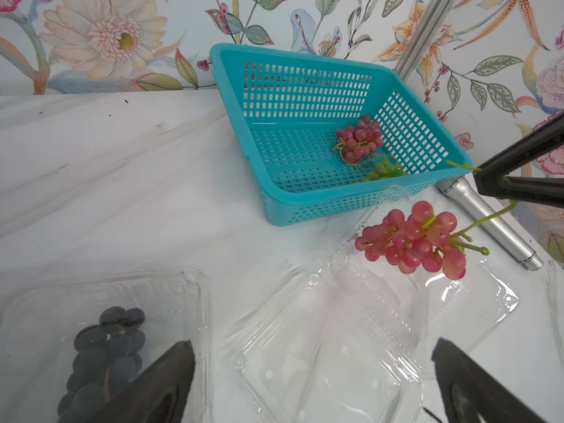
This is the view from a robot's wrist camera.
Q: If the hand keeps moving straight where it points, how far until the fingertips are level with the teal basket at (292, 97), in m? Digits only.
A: 0.40
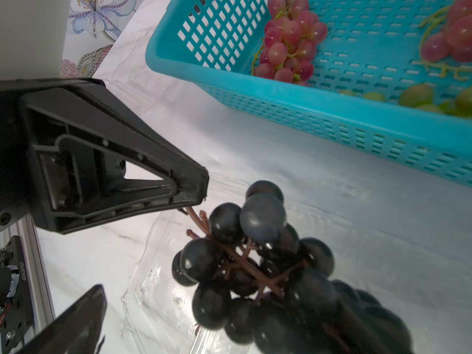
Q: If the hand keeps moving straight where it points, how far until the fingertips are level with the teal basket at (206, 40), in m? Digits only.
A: 0.24
